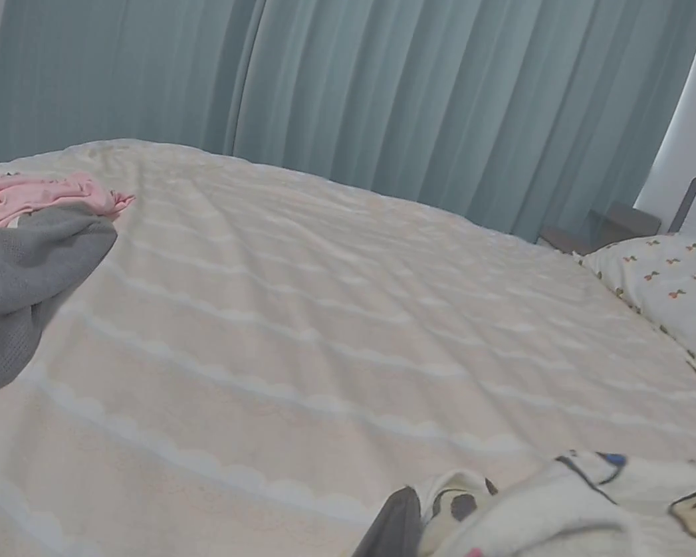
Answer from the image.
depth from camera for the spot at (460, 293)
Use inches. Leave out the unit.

19

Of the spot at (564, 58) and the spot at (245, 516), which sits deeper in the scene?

spot at (564, 58)

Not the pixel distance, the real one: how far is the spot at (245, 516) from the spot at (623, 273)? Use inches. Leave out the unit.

38

